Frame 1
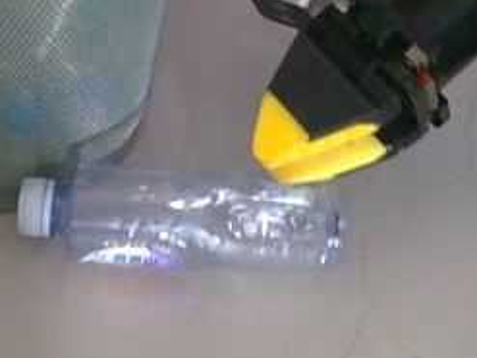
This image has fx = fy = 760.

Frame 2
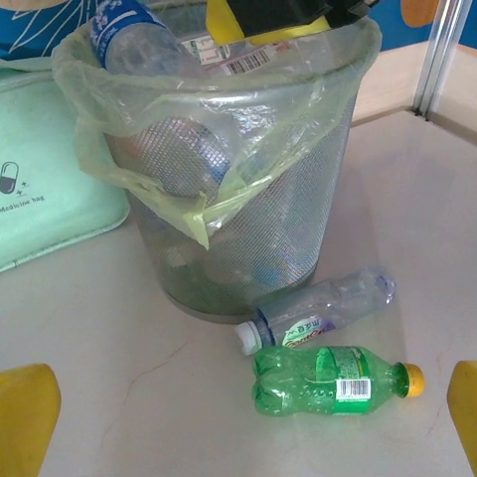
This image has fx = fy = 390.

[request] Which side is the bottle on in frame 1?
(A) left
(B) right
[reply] A
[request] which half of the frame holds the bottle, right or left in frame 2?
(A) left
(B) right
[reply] B
